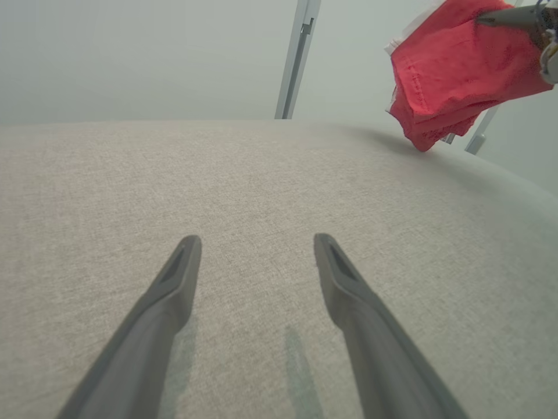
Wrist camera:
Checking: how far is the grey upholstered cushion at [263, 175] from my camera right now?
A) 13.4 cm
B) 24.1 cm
B)
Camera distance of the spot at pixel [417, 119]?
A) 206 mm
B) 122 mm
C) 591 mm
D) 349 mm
D)
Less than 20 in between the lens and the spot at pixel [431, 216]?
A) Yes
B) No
A)
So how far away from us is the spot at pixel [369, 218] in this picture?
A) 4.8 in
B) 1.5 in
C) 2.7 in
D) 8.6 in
D)
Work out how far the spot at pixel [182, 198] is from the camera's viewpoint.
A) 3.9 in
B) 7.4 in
B)
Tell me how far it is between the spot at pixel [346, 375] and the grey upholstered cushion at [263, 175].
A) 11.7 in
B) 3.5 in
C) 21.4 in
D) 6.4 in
D)
